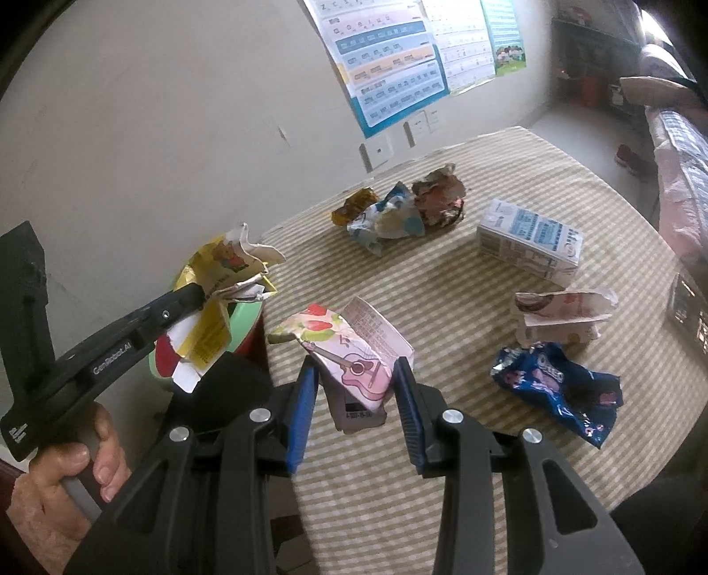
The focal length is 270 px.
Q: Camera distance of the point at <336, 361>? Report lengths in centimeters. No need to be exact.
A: Somewhere near 11 cm.
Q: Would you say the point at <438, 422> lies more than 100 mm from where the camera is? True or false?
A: false
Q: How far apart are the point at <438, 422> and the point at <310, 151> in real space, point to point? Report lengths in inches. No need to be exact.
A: 25 in or so.
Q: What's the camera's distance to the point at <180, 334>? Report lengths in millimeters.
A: I'd say 163 mm.
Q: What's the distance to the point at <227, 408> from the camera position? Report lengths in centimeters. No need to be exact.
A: Roughly 21 cm from the viewpoint.
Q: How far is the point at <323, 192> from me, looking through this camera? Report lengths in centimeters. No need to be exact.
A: Somewhere near 66 cm.
